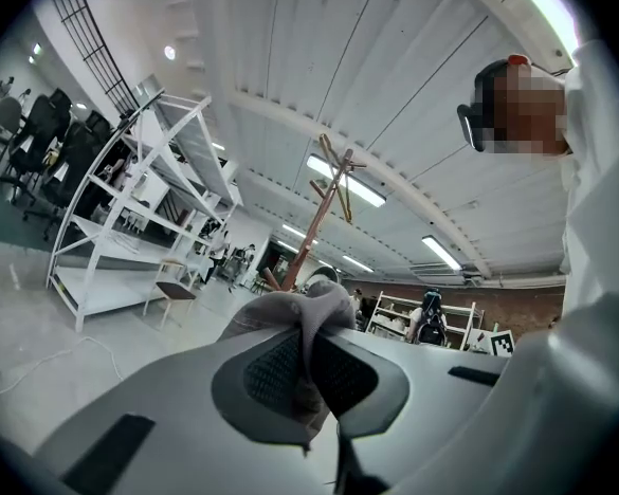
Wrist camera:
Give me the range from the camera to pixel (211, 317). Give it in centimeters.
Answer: around 219.8 cm
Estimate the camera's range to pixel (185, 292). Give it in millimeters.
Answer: around 1563 mm
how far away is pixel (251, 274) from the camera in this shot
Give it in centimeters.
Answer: around 562.7 cm
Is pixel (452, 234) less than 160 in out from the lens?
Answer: yep
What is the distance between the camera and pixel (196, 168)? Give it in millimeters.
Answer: around 1882 mm
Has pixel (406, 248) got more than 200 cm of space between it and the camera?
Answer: yep
